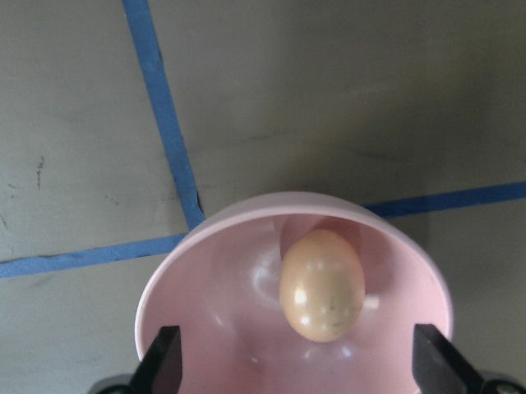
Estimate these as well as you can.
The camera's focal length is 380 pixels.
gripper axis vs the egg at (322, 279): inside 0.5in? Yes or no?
no
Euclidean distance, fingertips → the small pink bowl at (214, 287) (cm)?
The small pink bowl at (214, 287) is 5.6cm away.
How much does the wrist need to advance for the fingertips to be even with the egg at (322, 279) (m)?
Close to 0.020m.
